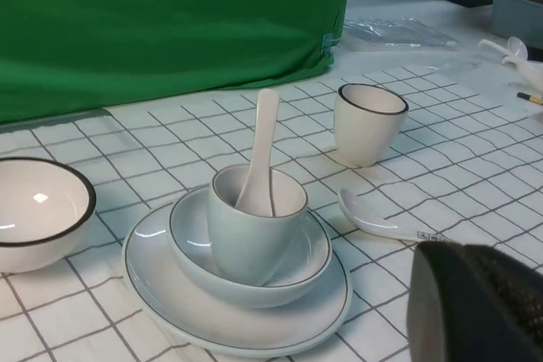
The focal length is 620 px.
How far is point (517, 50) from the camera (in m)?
1.14
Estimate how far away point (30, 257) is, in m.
0.43
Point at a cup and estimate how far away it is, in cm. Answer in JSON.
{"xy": [252, 237], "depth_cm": 43.7}
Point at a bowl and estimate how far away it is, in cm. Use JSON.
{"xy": [15, 203], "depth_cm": 49.8}
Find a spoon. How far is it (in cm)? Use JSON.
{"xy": [359, 212], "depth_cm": 59.4}
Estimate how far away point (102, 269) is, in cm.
48.7
